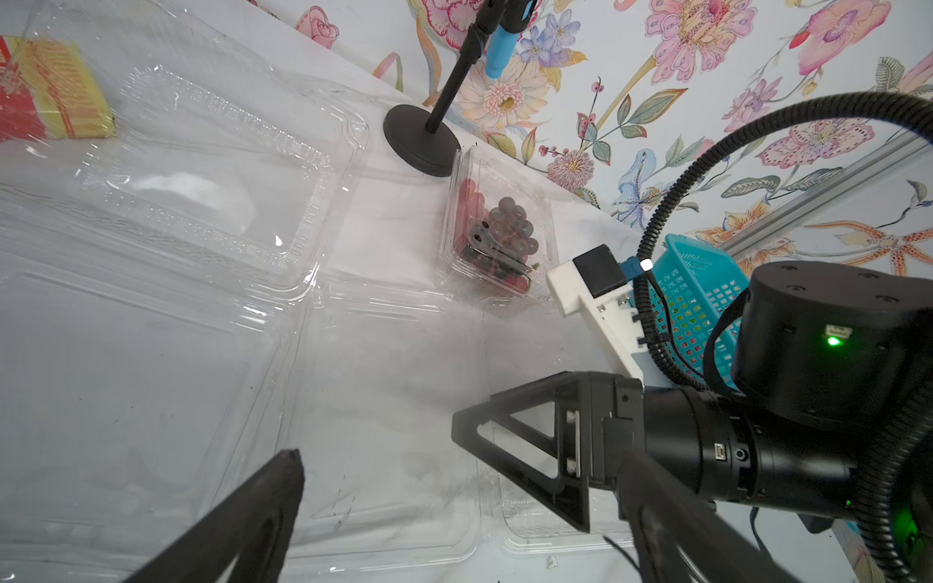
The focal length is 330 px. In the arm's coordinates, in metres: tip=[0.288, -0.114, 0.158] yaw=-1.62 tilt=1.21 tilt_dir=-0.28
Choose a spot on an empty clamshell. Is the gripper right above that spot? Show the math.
Empty clamshell: pixel (384, 394)
Going straight down, the gripper lands at: (335, 516)
Offset right in the picture ≈ 0.018 m
Offset up in the picture ≈ 0.072 m
Picture right, in the arm's axes = (cos(yaw), sin(yaw)) = (cos(-1.62), sin(-1.62)) = (-0.049, -0.999)
Picture up, in the arm's axes = (-sin(yaw), cos(yaw)) = (0.999, -0.049)
Move = offset right × picture right + offset up × picture up = 0.018 × (-0.049, -0.999) + 0.072 × (0.999, -0.049) = (0.071, -0.022) m
New position = tip + move = (0.288, -0.114) + (0.071, -0.022) = (0.359, -0.136) m
Length of the move = √(0.071² + (-0.022)²) = 0.074 m
Lined up (within 0.02 m)? 0.074 ≥ 0.02, so no
